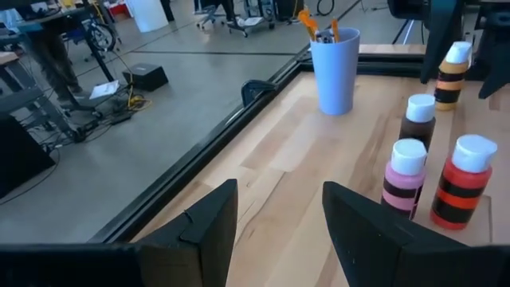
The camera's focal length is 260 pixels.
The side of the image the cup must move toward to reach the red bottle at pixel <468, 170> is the right.
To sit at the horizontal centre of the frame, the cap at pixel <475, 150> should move left.
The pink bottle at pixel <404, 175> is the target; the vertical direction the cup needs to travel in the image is down.
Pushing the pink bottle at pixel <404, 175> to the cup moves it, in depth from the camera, farther
